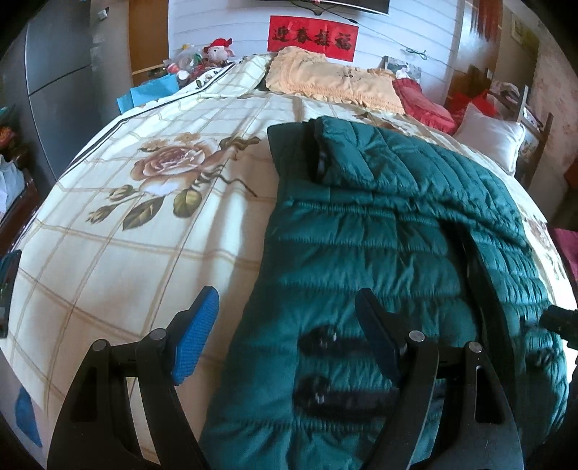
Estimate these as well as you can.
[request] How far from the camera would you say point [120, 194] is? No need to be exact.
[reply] 27 centimeters from the camera.
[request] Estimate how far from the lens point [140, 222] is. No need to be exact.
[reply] Looks like 23 centimeters.
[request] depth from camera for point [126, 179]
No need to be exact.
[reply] I'd say 29 centimeters.
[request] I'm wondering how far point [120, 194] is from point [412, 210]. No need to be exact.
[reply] About 40 centimeters.
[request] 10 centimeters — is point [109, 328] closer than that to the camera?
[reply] no
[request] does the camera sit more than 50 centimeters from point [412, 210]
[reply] no
